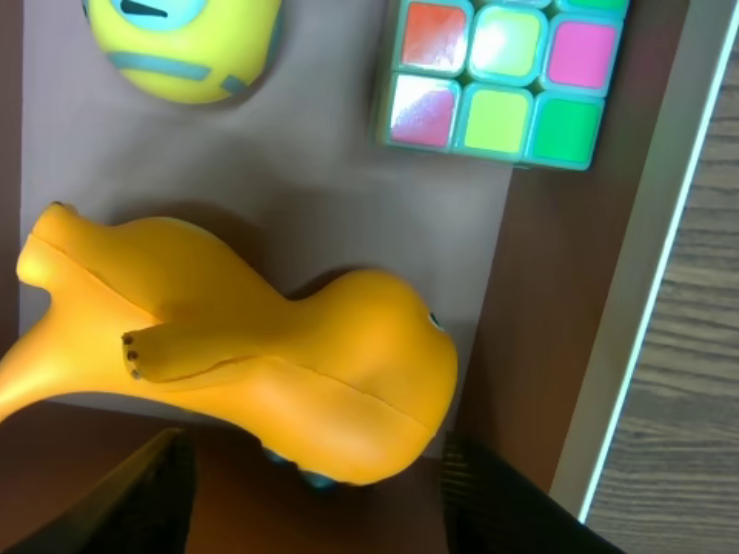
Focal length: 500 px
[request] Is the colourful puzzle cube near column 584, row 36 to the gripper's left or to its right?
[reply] right
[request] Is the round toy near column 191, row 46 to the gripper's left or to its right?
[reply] left
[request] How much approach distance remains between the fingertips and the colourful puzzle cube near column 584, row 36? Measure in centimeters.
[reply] ~6.8 cm
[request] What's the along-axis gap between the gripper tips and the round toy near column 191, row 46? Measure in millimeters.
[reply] ~78 mm
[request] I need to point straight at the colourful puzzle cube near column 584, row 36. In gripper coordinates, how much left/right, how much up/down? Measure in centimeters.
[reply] 7.0 cm right, then 7.4 cm up
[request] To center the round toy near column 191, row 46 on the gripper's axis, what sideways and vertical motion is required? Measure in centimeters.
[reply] 3.2 cm left, then 7.1 cm up
